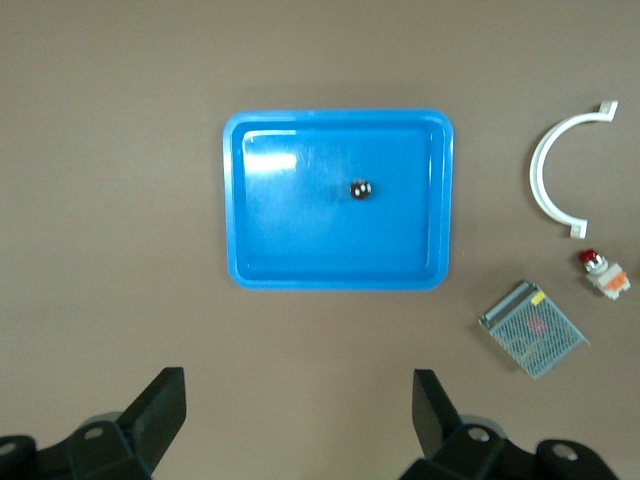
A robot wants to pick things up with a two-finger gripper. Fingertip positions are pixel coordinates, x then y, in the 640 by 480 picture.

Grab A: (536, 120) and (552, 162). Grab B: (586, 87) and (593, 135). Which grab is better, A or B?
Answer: A

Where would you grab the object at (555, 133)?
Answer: [[522, 163], [544, 166]]

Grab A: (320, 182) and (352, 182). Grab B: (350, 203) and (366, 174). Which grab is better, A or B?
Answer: B

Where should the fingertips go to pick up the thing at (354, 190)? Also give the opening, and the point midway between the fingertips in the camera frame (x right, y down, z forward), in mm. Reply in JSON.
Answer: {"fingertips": [[343, 189], [375, 189]], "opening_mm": 48, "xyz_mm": [54, -81, 575]}

